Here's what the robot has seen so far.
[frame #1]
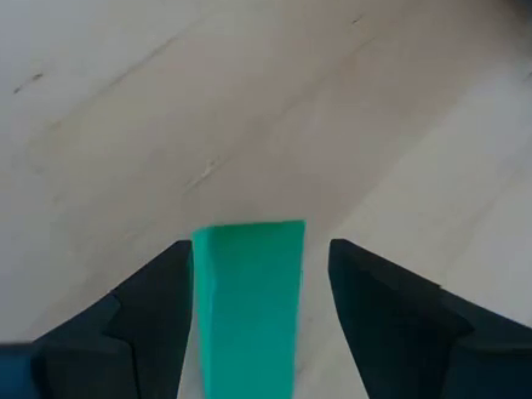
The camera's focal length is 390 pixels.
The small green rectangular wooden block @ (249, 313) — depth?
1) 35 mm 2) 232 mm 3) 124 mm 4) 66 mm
3)
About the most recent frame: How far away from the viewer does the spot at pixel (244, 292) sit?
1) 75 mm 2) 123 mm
2)
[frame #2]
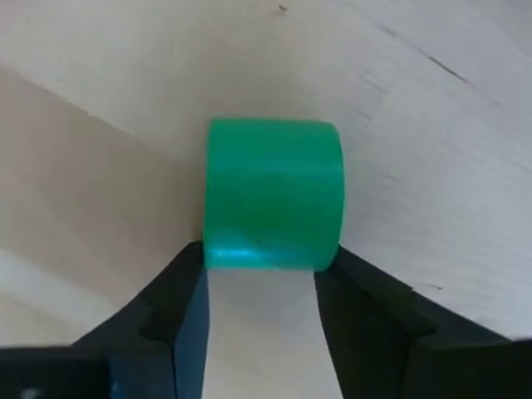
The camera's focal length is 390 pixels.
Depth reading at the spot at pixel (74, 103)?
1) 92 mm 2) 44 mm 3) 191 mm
1)
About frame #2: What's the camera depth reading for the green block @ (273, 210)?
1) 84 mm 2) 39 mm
1)
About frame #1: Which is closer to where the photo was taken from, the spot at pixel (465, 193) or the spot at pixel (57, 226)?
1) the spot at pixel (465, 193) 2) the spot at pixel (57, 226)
2)
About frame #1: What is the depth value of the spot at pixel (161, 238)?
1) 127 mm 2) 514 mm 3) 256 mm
1)
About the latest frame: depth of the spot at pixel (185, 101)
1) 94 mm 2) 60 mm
1)
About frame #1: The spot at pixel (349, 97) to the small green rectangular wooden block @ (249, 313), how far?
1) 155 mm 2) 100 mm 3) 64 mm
2)
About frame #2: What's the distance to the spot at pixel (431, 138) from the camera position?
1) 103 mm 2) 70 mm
1)
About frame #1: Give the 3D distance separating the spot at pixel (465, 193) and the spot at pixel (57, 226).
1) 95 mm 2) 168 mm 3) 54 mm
2)
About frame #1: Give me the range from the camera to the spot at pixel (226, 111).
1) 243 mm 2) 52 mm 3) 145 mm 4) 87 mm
3)
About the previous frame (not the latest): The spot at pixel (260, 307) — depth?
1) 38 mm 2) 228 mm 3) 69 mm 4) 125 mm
4)
